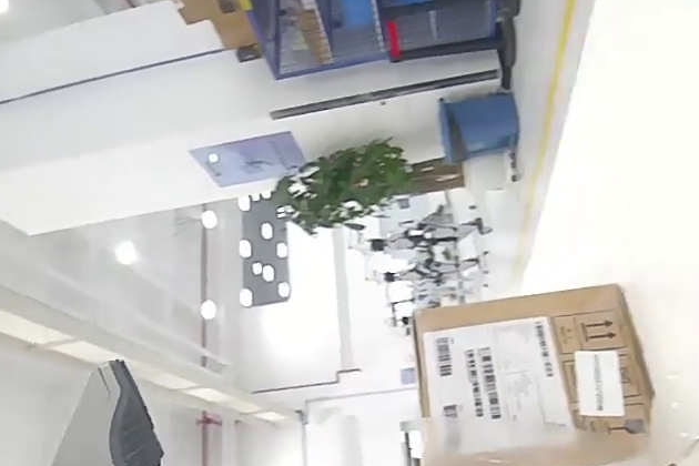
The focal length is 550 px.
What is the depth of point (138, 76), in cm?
348.8
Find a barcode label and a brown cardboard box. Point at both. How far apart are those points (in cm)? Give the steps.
Barcode label: at (490, 374), depth: about 39.7 cm
Brown cardboard box: at (589, 317), depth: about 41.2 cm
Offset in the image plane: about 8.8 cm
Depth offset = 41.2 - 39.7 = 1.5 cm
Total distance = sqrt(offset in the image plane^2 + depth offset^2) = sqrt(8.8^2 + 1.5^2) = 8.9 cm
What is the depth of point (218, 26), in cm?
311.6
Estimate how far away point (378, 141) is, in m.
3.76
